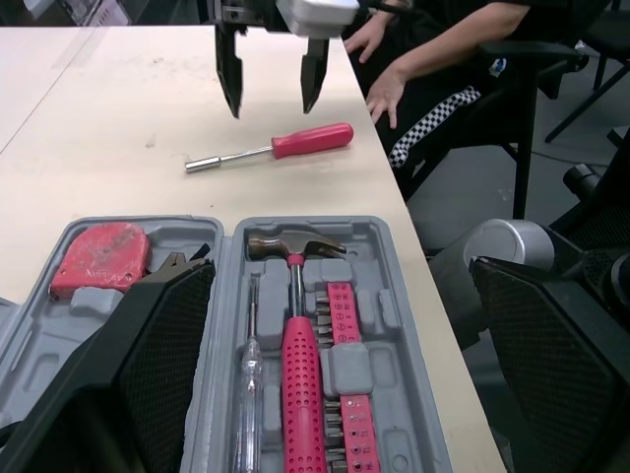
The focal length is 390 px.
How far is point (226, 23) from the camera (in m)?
0.296
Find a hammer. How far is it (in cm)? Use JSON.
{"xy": [295, 326], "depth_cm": 23.9}
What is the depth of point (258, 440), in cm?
20.2
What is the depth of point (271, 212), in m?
0.340
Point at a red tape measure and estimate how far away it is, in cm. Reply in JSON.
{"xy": [97, 257], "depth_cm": 27.1}
